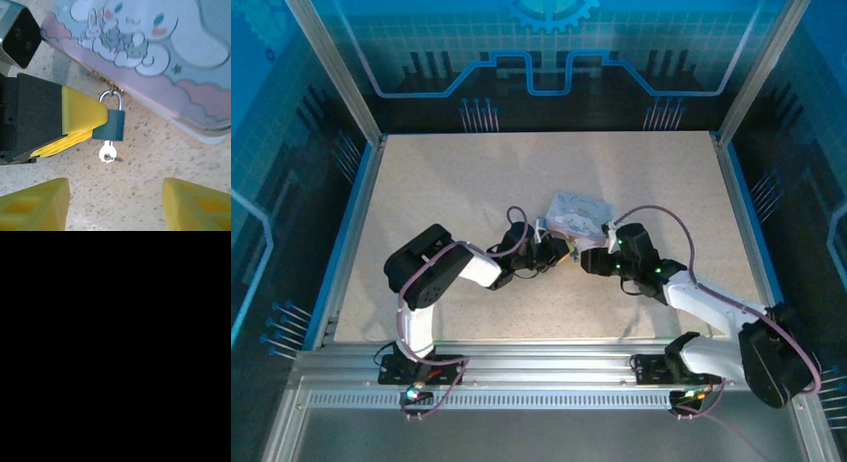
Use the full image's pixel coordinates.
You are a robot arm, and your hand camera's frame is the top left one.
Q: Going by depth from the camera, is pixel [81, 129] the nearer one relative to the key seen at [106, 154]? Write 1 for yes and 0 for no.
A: 1
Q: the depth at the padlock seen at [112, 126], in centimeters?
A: 14.5
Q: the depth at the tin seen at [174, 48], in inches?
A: 4.2
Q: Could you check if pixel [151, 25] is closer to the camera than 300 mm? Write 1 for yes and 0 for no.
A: 1
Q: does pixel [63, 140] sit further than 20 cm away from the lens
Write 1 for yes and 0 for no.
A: 0
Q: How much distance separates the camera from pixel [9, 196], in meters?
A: 0.071
